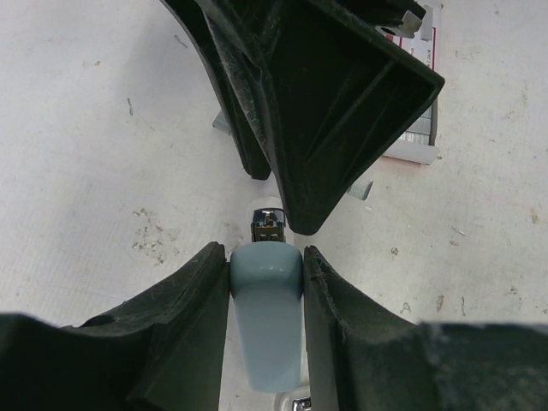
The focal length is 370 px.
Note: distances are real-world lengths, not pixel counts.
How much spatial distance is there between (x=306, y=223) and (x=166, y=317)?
88mm

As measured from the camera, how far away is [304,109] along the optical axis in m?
0.127

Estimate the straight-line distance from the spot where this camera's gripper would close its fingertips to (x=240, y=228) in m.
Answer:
0.094

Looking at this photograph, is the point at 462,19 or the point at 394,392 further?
the point at 462,19

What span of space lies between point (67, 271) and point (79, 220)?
32mm

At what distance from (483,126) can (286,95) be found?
0.215m

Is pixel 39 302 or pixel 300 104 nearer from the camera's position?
pixel 300 104

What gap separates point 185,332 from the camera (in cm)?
8.0

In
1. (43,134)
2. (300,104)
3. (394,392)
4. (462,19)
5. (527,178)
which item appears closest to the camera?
(394,392)

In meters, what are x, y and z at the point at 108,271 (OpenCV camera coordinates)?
(-0.102, 0.041, 0.229)

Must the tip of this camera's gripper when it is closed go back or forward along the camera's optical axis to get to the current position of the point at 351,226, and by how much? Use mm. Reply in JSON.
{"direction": "forward", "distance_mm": 99}

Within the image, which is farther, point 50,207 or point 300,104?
point 50,207

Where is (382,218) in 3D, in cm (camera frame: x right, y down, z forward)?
(7.4, 0.9, 25.1)

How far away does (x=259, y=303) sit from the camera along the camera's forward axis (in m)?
0.138

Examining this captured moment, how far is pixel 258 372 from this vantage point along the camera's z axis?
0.172m

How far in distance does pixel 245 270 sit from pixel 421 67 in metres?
0.090

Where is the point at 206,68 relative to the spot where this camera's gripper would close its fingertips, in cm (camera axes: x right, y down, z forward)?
(-2.8, -8.3, 2.5)

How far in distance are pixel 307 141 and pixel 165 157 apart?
140 mm

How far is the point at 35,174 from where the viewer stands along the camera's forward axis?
0.237m

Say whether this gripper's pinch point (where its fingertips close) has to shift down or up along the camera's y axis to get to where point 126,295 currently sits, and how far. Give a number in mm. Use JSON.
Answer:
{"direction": "down", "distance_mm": 37}

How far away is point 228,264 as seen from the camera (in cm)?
13.6

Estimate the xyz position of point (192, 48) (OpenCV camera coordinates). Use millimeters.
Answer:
(-58, -112, 265)

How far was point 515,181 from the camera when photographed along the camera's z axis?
0.873ft

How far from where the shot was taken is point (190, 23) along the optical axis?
160 mm

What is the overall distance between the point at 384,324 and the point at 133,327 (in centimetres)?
4.7

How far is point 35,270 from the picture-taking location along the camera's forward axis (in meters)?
0.225

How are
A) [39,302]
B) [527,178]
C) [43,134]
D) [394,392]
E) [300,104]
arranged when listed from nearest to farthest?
[394,392] → [300,104] → [39,302] → [43,134] → [527,178]
